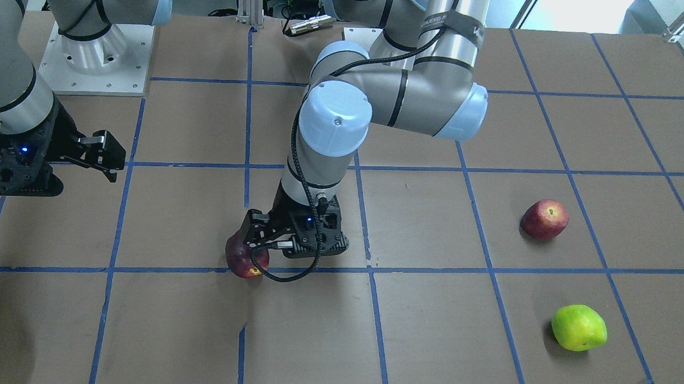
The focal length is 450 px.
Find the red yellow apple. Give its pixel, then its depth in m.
(545, 219), 0.868 m
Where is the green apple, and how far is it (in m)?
(577, 328), 0.758 m
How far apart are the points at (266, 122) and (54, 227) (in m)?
0.496
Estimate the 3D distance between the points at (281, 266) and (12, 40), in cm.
58.3
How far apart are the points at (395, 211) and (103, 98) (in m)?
0.709
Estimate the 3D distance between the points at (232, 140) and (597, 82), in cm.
94.7
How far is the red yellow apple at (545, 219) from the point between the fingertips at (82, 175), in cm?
82.8
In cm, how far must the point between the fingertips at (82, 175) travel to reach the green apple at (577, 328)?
83.0
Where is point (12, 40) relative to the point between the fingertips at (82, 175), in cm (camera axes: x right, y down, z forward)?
4.3, -10.6, -23.8
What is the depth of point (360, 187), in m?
0.956
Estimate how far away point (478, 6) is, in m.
0.549
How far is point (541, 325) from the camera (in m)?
0.825
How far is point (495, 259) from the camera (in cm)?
88.5
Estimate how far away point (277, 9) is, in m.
2.239
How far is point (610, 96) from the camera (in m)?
1.123
